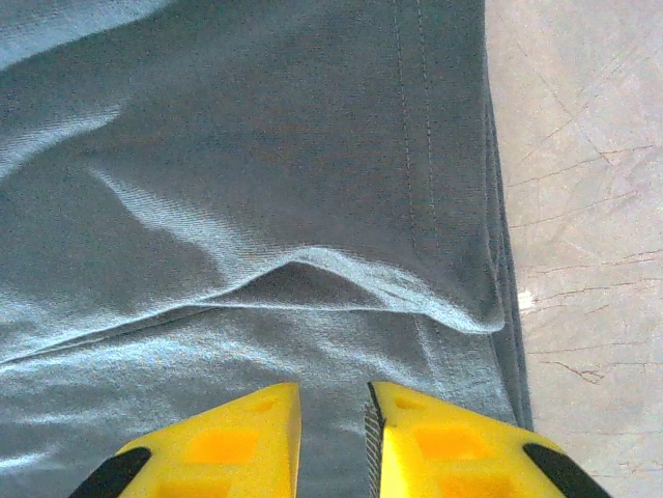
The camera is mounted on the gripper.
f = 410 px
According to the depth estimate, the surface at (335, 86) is 12 cm from the camera.
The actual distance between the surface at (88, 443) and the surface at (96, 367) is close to 5 cm.
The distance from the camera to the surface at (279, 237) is 11 cm.
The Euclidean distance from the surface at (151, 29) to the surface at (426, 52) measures 8 cm.
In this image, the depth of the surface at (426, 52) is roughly 11 cm.
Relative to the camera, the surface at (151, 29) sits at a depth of 12 cm.
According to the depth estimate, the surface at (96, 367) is 17 cm from the camera.
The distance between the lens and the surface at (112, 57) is 12 cm.
